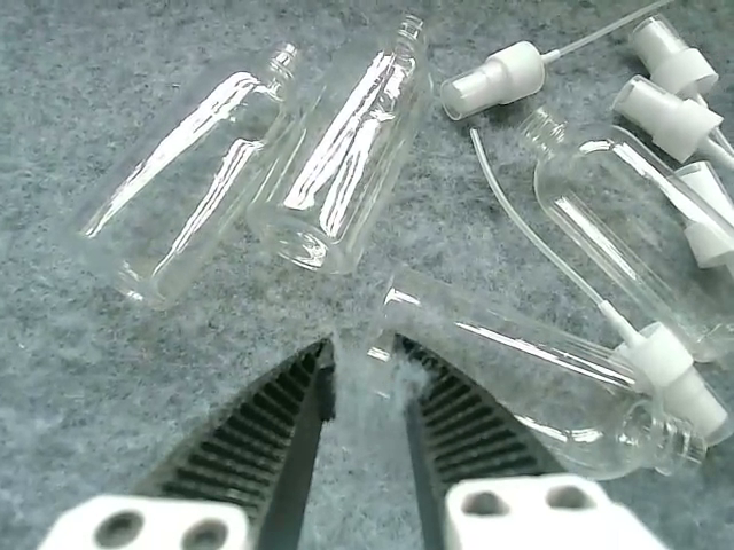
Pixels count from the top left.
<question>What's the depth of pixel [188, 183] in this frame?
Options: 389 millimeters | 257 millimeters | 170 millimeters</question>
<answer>170 millimeters</answer>
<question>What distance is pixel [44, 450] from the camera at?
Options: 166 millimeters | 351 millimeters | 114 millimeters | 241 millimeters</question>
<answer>166 millimeters</answer>
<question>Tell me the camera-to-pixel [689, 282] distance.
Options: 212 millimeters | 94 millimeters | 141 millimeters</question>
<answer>212 millimeters</answer>
